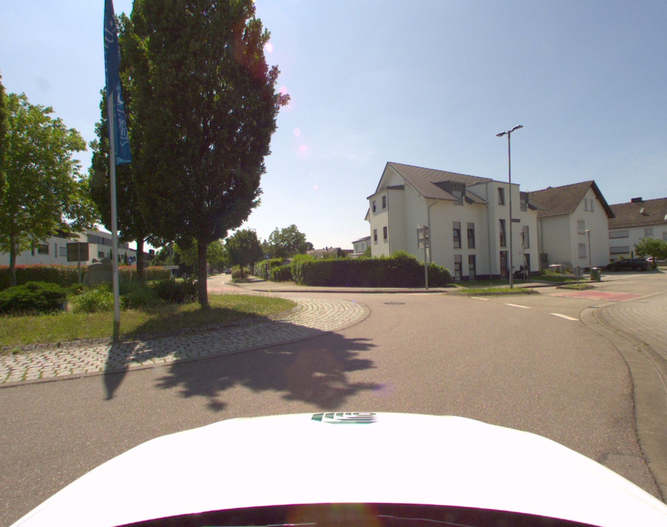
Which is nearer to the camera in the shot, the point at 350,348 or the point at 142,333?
the point at 350,348

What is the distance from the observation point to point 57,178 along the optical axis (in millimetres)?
25308

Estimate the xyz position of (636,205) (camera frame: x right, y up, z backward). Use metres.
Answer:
(54.50, 10.19, -70.51)

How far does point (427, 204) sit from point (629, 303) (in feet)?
61.1

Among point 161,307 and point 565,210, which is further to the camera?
point 565,210

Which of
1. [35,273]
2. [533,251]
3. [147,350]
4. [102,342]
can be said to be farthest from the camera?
[533,251]

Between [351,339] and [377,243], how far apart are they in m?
31.3

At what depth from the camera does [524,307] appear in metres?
13.1

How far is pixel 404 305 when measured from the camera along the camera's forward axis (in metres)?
13.7

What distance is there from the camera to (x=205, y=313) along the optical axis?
10.1 m

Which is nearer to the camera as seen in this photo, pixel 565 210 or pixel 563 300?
pixel 563 300

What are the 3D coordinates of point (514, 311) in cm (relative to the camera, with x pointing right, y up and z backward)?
(546, -142, -1186)

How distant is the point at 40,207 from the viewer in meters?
22.6

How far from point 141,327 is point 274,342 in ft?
10.1

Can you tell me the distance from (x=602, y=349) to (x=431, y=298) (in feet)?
31.4

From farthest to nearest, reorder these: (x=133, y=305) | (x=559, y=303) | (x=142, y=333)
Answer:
(x=559, y=303), (x=133, y=305), (x=142, y=333)

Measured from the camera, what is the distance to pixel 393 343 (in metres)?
7.21

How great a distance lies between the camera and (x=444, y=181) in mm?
33746

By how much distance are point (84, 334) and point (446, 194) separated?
2973 cm

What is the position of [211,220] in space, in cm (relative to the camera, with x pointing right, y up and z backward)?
(-308, 108, -1016)

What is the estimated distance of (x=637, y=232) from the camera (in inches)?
2656

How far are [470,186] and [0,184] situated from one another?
33674mm

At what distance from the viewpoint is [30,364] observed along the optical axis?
6.01 m
